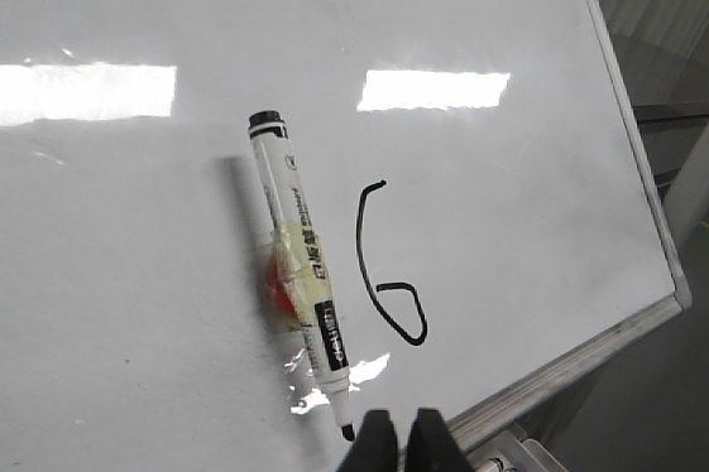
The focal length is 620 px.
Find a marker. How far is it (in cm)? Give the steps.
Location: (301, 274)
Opposite edges: (263, 111), (328, 399)
Size in the image = sqrt((328 - 263)**2 + (399 - 111)**2) = 295 px
True size ~ 11.9 cm
Depth = focal length * true size / size in the image = 620 * 11.9 / 295 = 25.0 cm
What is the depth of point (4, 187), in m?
0.206
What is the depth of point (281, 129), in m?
0.249
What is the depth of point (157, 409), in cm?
22.5
